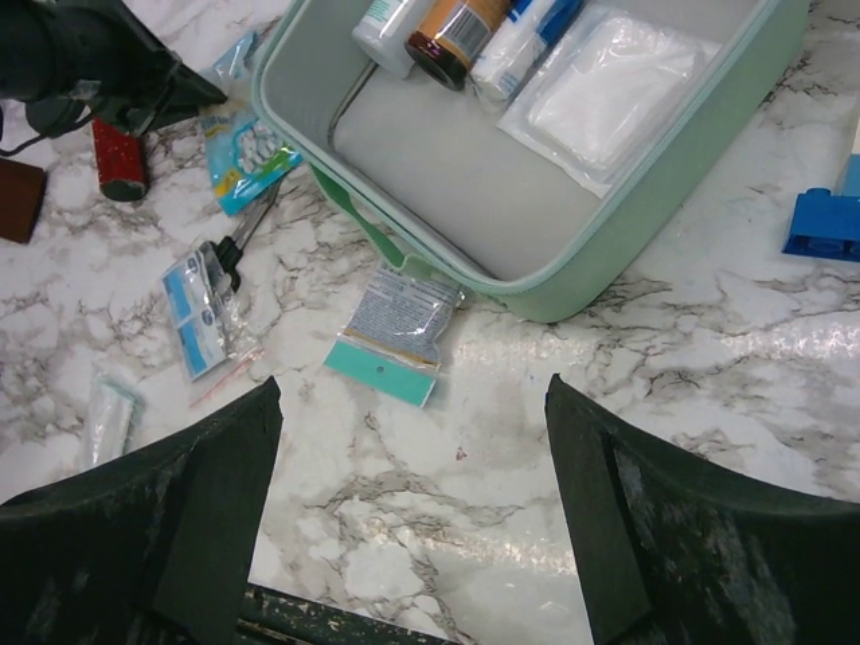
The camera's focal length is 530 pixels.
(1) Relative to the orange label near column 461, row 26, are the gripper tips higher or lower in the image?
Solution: In the image, the gripper tips appear lower than the orange label near column 461, row 26.
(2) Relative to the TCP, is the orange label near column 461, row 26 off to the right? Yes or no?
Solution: yes
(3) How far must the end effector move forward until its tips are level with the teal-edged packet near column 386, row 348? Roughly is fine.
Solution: About 13 centimeters along the axis.
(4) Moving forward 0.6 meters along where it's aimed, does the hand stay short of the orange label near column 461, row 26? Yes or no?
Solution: no
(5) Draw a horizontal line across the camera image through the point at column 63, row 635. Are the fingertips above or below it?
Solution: The fingertips appear above the point at column 63, row 635 in the camera image.
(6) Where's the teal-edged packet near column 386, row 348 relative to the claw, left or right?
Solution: Left, I think.
